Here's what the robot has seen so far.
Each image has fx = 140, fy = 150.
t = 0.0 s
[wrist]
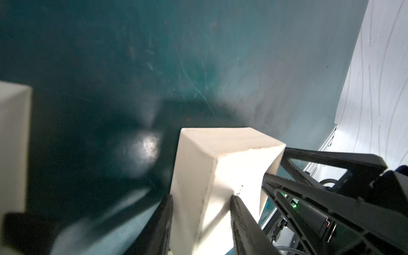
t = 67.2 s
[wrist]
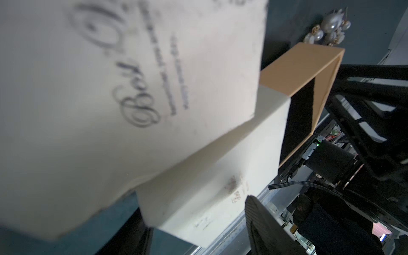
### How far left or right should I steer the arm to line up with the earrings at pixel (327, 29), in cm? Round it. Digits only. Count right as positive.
+10

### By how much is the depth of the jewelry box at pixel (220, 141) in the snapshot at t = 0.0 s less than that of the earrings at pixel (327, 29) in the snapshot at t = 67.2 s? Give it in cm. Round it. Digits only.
3

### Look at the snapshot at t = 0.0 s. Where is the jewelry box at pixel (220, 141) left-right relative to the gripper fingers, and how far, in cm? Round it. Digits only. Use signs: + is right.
+1

